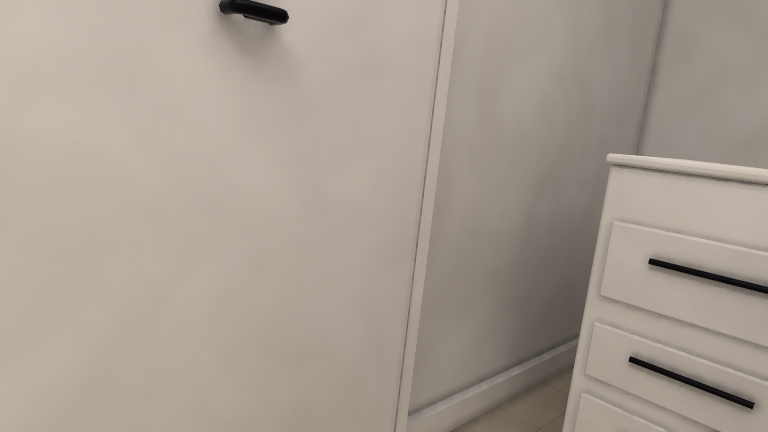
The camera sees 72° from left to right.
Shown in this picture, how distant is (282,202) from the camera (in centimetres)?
96.2

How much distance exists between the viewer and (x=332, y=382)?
1.147 meters

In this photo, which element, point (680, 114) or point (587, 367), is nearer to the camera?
point (587, 367)

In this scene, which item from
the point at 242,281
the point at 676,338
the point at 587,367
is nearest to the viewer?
the point at 242,281

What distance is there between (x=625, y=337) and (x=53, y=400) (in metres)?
1.217

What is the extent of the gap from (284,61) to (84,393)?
2.004 ft

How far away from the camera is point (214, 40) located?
0.814 m

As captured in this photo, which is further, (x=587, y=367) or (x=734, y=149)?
(x=734, y=149)

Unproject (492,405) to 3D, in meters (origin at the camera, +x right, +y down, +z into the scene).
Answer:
(0.363, 0.634, 1.759)

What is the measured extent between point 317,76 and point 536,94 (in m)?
0.907

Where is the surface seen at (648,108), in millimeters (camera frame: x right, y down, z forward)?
(1124, -457, 2234)

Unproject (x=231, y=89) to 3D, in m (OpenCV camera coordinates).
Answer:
(-0.246, -0.204, 0.850)

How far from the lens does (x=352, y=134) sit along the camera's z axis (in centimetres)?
104.5

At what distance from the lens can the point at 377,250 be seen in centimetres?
116.2

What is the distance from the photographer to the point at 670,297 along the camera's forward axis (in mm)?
1236

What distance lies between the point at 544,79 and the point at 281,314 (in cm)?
113.0

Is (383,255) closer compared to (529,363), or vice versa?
(383,255)

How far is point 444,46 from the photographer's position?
1.173 m

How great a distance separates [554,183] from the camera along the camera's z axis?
182.8cm

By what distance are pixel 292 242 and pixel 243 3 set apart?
1.401ft

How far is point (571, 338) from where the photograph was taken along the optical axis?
2199mm

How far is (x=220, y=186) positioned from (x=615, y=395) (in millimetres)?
1113

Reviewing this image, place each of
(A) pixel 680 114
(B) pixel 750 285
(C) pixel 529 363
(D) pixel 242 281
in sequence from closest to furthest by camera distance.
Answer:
1. (D) pixel 242 281
2. (B) pixel 750 285
3. (C) pixel 529 363
4. (A) pixel 680 114
